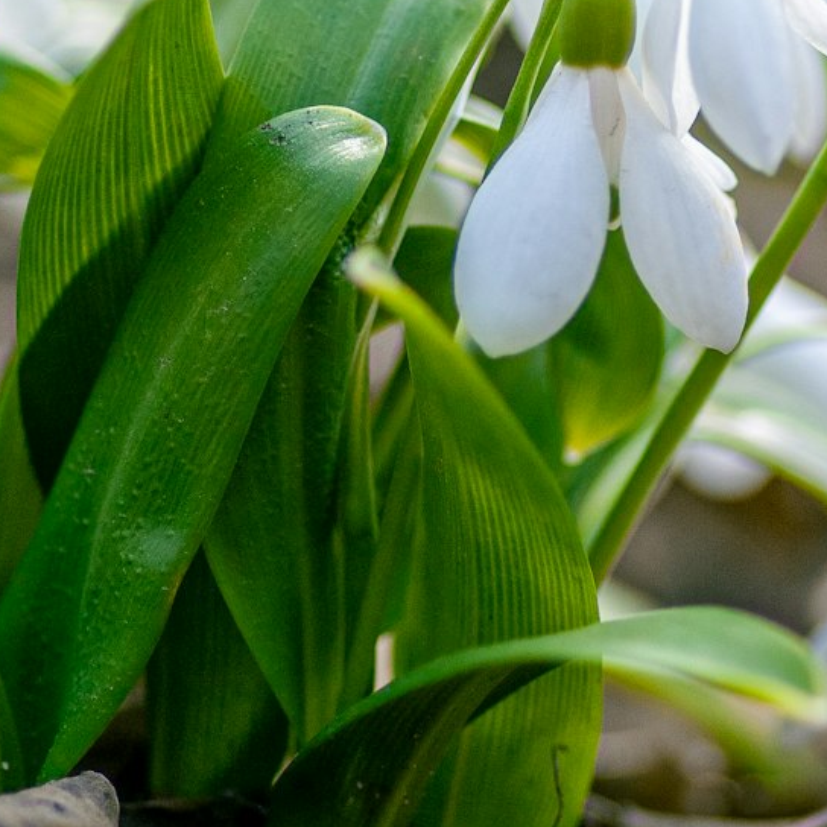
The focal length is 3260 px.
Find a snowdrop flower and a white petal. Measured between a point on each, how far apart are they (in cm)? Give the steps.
Snowdrop flower: pixel (573, 198), depth ≈ 25.2 cm
White petal: pixel (535, 224), depth ≈ 25.1 cm
Difference across the image ≈ 0.4 cm
Depth difference = 25.2 - 25.1 = 0.1 cm
Straight-line distance = √(difference across the image² + depth difference²) = √(0.4² + 0.1²) = 0.4 cm
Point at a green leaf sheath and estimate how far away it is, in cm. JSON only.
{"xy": [392, 70], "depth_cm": 27.5}
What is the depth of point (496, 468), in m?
0.257
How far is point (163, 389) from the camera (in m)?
0.266
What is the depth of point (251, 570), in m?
0.272
